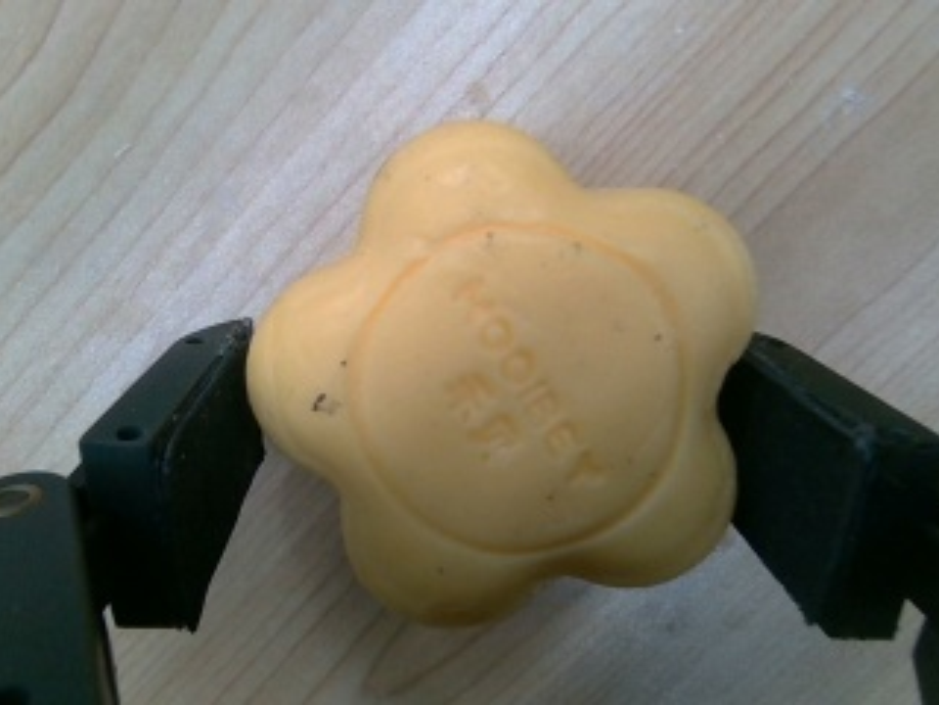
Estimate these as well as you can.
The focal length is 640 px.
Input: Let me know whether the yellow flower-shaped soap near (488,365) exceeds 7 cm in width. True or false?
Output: False
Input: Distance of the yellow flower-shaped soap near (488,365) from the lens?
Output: Approximately 60 mm.
